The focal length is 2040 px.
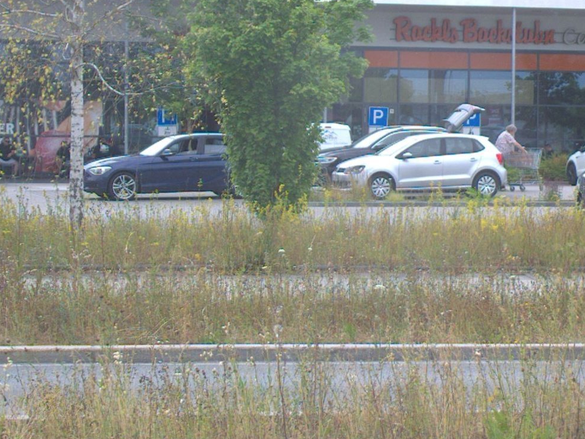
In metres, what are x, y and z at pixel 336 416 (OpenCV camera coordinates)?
(0.18, 0.80, 8.38)

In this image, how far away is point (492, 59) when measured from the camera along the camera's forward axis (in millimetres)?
70618

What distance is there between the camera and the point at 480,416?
26.5 ft

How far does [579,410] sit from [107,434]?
6.20 feet

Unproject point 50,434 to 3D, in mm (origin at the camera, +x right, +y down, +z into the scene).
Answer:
(-903, 794, 7632)

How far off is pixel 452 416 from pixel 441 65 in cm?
6244

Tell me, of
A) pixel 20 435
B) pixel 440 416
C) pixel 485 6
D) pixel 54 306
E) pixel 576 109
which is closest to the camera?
pixel 20 435

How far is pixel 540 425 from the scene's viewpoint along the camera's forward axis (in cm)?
813

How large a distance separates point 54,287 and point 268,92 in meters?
12.2

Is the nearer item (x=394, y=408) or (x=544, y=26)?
(x=394, y=408)

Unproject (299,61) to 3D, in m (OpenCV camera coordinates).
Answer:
(0.10, -2.04, 26.53)

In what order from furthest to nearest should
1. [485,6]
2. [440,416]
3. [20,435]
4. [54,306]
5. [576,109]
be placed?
1. [576,109]
2. [485,6]
3. [54,306]
4. [440,416]
5. [20,435]

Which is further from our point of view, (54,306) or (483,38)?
(483,38)

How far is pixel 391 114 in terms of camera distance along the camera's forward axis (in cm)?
6354

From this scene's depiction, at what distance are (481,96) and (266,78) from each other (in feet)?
123

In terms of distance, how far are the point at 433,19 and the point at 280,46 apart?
4403 cm

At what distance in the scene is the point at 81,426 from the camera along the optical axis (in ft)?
25.2

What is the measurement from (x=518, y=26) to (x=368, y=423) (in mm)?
63542

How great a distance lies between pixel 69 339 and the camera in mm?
13864

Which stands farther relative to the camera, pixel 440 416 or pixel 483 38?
pixel 483 38

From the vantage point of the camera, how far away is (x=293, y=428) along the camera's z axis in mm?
8011

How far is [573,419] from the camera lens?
337 inches

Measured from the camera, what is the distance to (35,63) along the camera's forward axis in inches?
834
